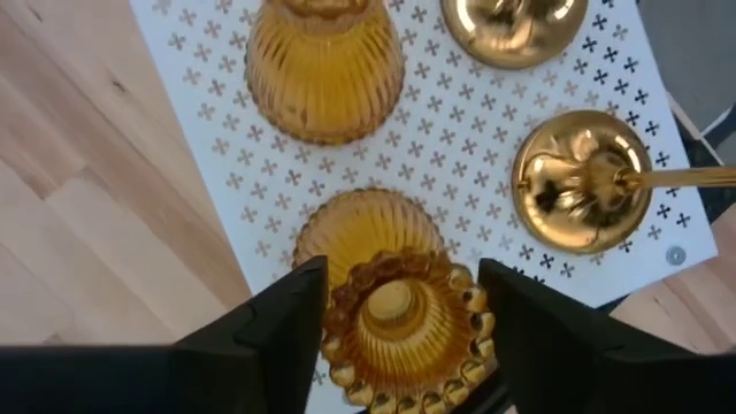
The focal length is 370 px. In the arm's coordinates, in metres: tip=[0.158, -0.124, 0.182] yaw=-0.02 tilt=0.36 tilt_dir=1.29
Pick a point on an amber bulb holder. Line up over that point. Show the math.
Amber bulb holder: at (385, 305)
Where the gripper would land: (404, 270)
Gap right in the image: about -0.006 m
Gap up in the image: about -0.010 m
Image right, in the arm's axes = (cos(yaw), sin(yaw)) = (cos(-0.02), sin(-0.02)) = (1.000, -0.020)
Image up, in the arm's axes = (-sin(yaw), cos(yaw)) = (0.020, 1.000)
Move = gap right * image right + gap up * image up = -0.006 * (1.000, -0.020) + (-0.010) * (0.020, 1.000) = (-0.006, -0.010) m
Goal = tip + move = (0.158, -0.124) + (-0.006, -0.010) = (0.152, -0.134) m
Distance to move = sqrt((-0.006)^2 + (-0.010)^2) = 0.012 m
Already lined up (within 0.02 m)? 0.012 < 0.02, so yes
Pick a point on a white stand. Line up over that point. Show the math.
White stand: at (230, 173)
Where the gripper would land: (404, 270)
Gap right in the image: about -0.065 m
Gap up in the image: about 0.033 m
Image right, in the arm's axes = (cos(yaw), sin(yaw)) = (cos(-0.02), sin(-0.02)) = (1.000, -0.020)
Image up, in the arm's axes = (-sin(yaw), cos(yaw)) = (0.020, 1.000)
Move = gap right * image right + gap up * image up = -0.065 * (1.000, -0.020) + 0.033 * (0.020, 1.000) = (-0.064, 0.034) m
Goal = tip + move = (0.158, -0.124) + (-0.064, 0.034) = (0.094, -0.090) m
Distance to move = sqrt((-0.064)^2 + 0.034^2) = 0.072 m
Already lined up (within 0.02 m)? 0.072 >= 0.02, so no
